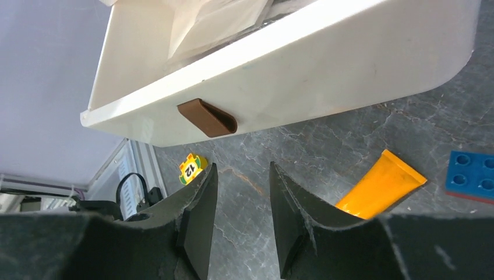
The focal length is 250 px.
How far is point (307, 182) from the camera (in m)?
0.312
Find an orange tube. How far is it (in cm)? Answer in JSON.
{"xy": [391, 179], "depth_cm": 24.4}
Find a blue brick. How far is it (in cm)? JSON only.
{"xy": [470, 167], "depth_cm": 19.4}
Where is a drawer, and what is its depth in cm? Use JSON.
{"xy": [354, 53], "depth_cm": 10.2}
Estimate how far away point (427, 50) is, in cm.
10.0
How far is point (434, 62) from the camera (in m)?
0.108
